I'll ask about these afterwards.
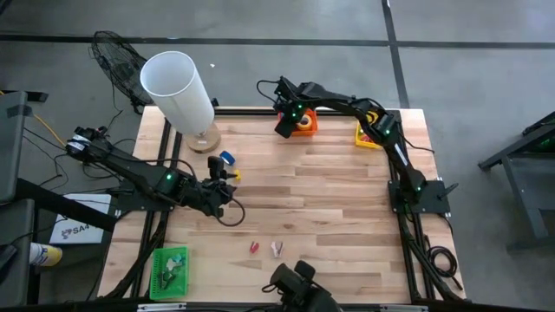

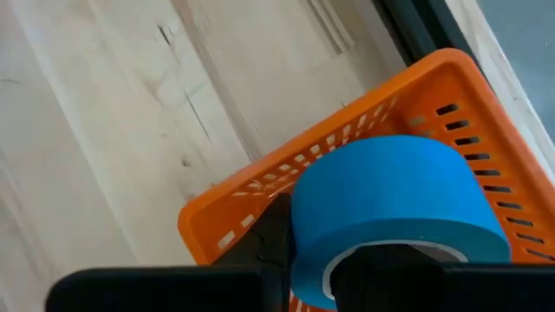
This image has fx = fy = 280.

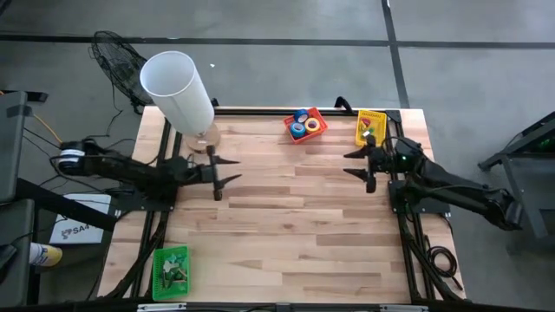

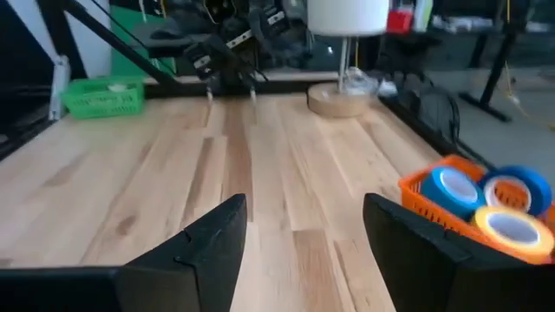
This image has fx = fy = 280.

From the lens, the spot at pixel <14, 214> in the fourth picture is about 348 millimetres away.
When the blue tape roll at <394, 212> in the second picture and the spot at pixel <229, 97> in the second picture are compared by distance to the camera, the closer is the blue tape roll at <394, 212> in the second picture.
